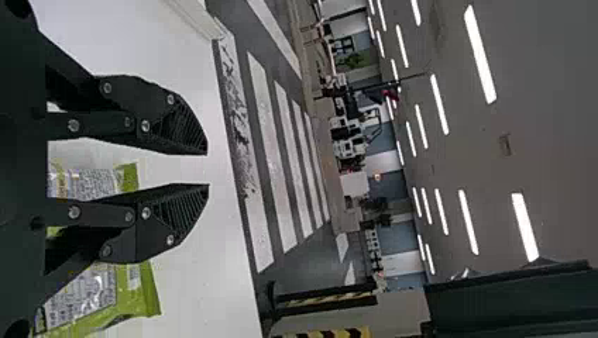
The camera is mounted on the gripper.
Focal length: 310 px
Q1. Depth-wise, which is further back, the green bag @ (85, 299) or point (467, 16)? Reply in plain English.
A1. Comparing the green bag @ (85, 299) with point (467, 16), the object at greater depth is point (467, 16).

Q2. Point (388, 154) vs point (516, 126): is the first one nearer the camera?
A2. nope

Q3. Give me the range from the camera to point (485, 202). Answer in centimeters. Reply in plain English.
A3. Point (485, 202) appears at a camera distance of 481 cm.

